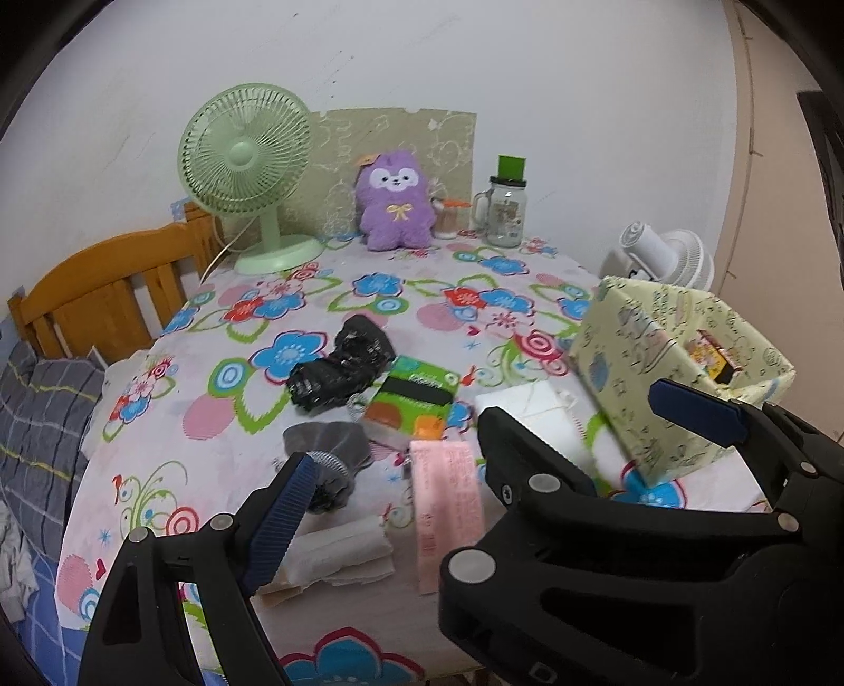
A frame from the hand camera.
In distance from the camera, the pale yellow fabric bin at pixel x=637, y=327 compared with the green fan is closer.
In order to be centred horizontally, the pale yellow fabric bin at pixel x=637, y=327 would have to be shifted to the left.
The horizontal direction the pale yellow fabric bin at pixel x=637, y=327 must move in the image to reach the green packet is left.
